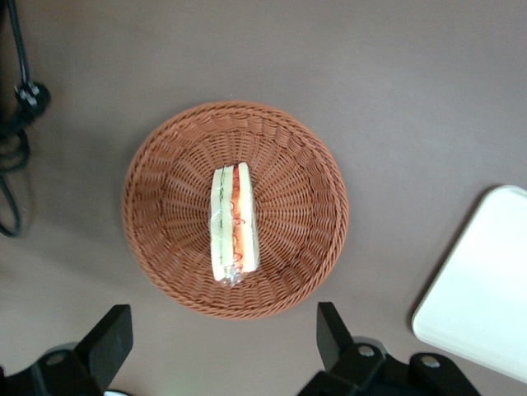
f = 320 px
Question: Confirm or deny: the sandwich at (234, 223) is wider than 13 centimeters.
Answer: no

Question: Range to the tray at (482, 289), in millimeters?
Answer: roughly 482 millimeters

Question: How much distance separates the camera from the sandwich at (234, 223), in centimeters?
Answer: roughly 37.3 centimeters

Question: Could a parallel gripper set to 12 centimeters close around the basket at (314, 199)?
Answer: no

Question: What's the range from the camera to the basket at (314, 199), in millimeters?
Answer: roughly 448 millimeters

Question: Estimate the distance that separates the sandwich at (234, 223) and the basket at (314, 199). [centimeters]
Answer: roughly 13.2 centimeters

